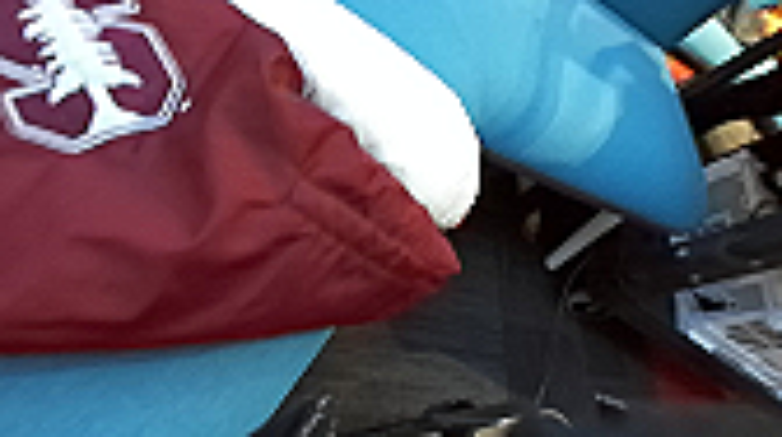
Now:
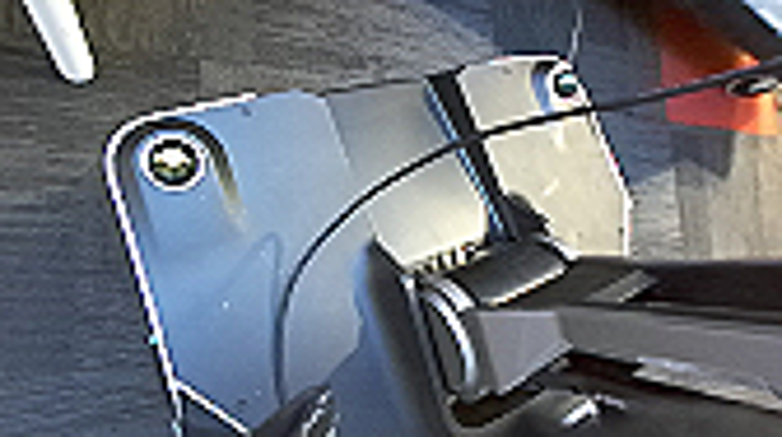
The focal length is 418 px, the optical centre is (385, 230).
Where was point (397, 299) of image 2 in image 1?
out of view
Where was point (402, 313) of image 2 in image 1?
out of view
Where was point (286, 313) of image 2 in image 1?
out of view
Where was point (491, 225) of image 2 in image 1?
out of view
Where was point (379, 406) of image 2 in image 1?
out of view
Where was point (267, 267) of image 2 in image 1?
out of view
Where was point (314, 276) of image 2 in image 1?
out of view
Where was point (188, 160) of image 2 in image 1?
out of view
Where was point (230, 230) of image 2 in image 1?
out of view
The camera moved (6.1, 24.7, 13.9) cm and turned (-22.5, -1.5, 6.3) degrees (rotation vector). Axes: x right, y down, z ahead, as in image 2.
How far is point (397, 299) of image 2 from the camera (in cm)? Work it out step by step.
Same point in image 1: out of view, so can't triangulate
Depth by eye ≈ 43.8 cm
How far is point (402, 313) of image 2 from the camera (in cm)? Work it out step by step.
Same point in image 1: out of view, so can't triangulate
Depth by eye ≈ 43.5 cm
